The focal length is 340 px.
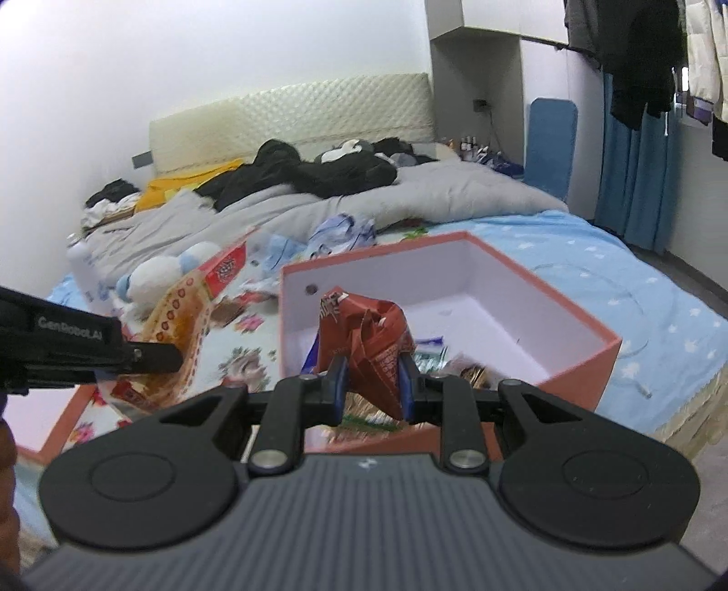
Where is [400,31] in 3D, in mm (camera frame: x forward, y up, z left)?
(1752, 1619, -196)

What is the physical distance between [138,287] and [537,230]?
950mm

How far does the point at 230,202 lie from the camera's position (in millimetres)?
1032

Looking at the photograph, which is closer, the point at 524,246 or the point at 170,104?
the point at 524,246

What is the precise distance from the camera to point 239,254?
253 mm

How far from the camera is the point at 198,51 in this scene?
1.590 m

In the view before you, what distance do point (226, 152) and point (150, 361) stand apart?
2046 millimetres

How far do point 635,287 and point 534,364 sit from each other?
0.353 m

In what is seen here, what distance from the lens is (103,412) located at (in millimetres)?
377

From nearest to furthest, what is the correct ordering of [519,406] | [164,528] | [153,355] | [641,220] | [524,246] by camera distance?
1. [164,528]
2. [519,406]
3. [153,355]
4. [524,246]
5. [641,220]

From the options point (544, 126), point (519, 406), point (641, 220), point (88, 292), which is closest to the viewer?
point (519, 406)

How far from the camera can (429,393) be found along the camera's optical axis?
0.096 meters

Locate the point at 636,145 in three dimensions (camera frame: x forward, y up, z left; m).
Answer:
(1.545, 0.875, -1.725)

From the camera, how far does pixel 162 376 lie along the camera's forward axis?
0.553 feet

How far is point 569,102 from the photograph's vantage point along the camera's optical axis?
1302 mm

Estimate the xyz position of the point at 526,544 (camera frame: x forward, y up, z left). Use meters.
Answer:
(0.034, -0.038, -0.023)

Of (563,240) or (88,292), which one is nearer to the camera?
(88,292)

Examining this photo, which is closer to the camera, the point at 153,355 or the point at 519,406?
the point at 519,406

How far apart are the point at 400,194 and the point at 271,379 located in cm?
61.8

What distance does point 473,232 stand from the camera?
0.830 meters

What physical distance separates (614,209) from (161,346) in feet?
8.554

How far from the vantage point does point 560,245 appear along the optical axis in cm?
72.3

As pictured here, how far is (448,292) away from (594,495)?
1.821 feet
